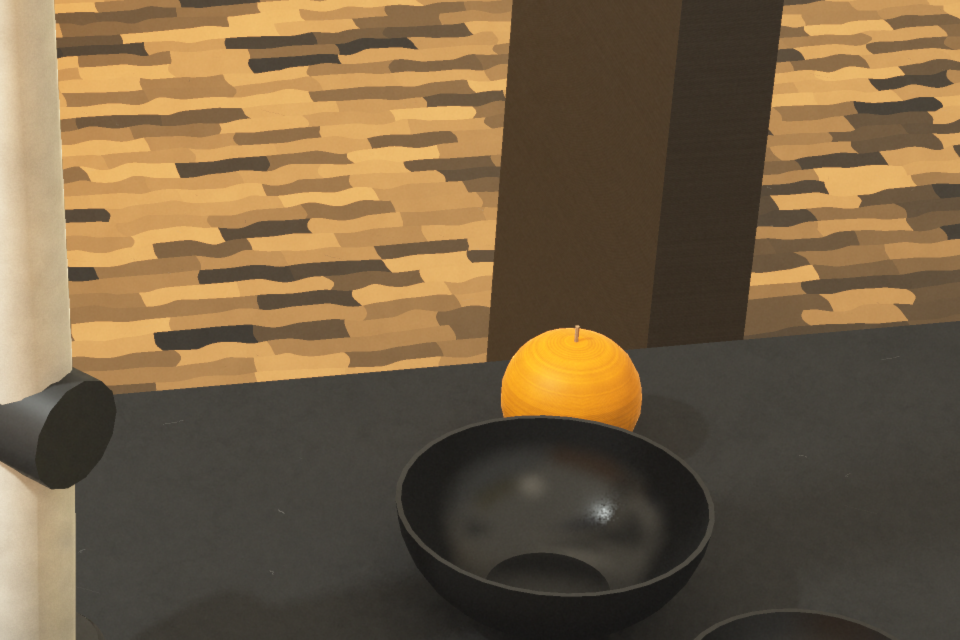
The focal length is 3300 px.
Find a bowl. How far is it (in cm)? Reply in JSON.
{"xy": [553, 524], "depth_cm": 188.2}
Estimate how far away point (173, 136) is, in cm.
379.1
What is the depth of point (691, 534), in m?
1.832
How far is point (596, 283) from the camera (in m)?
2.925
